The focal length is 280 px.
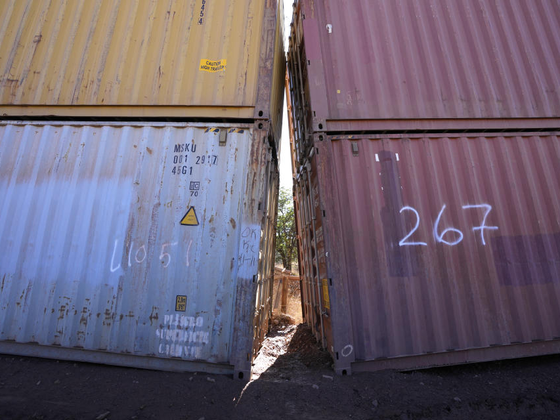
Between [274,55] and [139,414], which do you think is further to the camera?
[274,55]

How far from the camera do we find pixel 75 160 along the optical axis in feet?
12.2

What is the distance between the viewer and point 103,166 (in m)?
3.69

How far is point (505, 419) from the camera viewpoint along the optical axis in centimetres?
266

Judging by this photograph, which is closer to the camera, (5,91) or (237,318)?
(237,318)

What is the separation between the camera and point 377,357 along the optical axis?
3220 millimetres

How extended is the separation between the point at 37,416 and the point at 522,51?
7.57 meters

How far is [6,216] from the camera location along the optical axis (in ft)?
11.9

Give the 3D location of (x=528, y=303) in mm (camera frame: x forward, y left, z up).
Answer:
(3478, -3064, -1157)

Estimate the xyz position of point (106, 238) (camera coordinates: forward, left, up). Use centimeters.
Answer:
(346, 214, -35)

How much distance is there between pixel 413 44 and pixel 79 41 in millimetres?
5075

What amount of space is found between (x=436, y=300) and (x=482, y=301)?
0.58 metres

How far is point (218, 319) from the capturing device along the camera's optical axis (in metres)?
3.18

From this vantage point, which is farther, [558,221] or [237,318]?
[558,221]

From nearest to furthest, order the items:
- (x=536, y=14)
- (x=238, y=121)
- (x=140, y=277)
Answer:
(x=140, y=277) < (x=238, y=121) < (x=536, y=14)

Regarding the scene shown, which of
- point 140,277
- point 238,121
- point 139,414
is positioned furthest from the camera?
point 238,121

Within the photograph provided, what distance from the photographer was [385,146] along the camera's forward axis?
3823 mm

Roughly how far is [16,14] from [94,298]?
4.78 m

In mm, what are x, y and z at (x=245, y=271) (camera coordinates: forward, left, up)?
(3245, 404, -710)

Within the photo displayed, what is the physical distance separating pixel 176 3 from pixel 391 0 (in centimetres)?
341

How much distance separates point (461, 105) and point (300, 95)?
2596mm

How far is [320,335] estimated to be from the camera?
4387 millimetres

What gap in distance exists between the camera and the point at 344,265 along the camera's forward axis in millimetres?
3390
